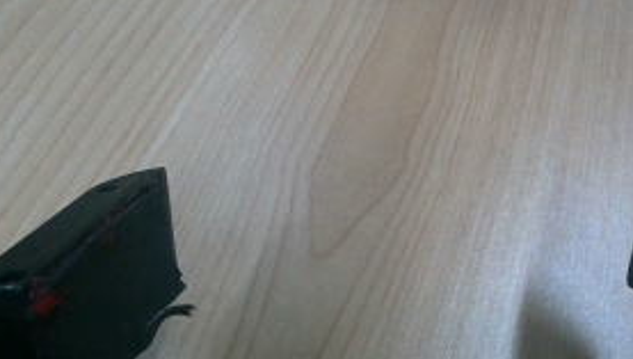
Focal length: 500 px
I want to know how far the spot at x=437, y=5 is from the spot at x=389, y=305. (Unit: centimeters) 10 centimeters.
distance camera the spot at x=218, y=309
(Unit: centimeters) 11 centimeters.
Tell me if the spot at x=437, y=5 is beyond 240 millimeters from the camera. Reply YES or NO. NO.
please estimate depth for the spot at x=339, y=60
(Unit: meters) 0.15 meters.
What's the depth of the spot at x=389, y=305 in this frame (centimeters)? 11 centimeters.
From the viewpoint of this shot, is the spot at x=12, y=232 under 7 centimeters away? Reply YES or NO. NO.
